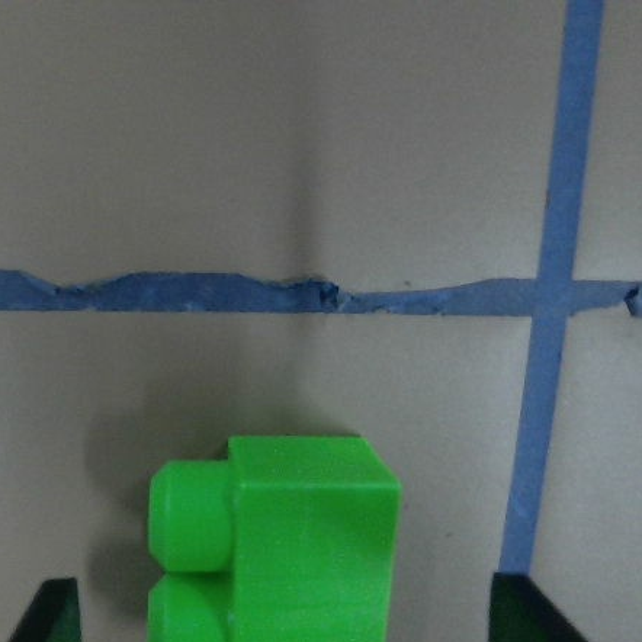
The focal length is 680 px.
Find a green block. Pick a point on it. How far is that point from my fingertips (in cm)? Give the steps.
Where the fingertips would meet: at (280, 591), depth ≈ 16.0 cm
Green block: at (275, 536), depth ≈ 15.2 cm
Forward = object depth - fingertip depth = 15.2 - 16.0 = -0.8 cm
Right of the fingertips ≈ -0.2 cm
Down from the fingertips ≈ -1.5 cm
Distance = √(forward² + right² + down²) = √((-0.8)² + (-0.2)² + (-1.5)²) = 1.7 cm
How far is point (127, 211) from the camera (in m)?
0.17
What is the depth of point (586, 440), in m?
0.19
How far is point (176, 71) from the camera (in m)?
0.16
